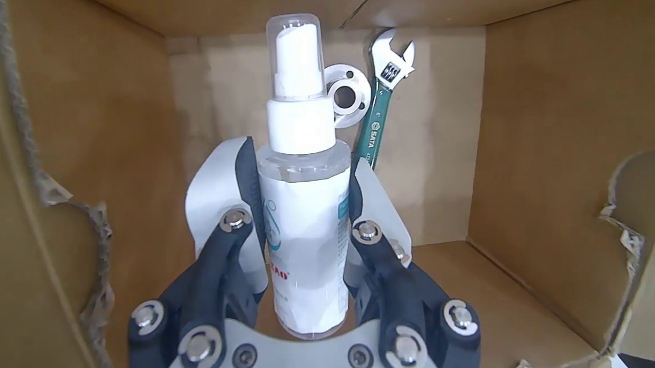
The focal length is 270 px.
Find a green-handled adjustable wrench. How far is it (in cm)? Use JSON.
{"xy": [392, 68], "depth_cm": 23.7}
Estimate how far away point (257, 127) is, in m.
0.247
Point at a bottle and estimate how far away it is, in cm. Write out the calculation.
Location: (304, 168)
Edge pixels: (259, 176), (349, 176)
Apparent size = 349 − 259 = 90 px
Physical size ≈ 3.5 cm
Distance from the camera = focal length × physical size ÷ apparent size = 270 × 3.5 ÷ 90 = 10.5 cm
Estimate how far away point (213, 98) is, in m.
0.237
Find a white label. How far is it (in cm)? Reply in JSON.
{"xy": [306, 216], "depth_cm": 10.4}
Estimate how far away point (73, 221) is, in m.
0.114
